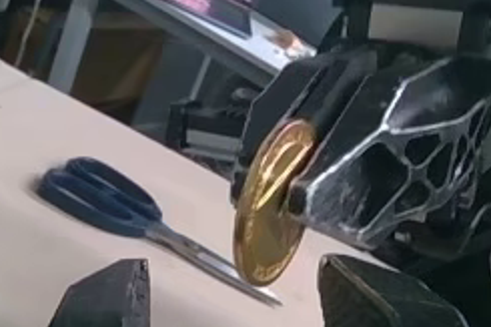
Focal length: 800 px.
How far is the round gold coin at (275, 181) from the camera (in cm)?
11.4
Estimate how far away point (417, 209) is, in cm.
14.2
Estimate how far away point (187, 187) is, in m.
0.606
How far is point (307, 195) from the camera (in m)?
0.110
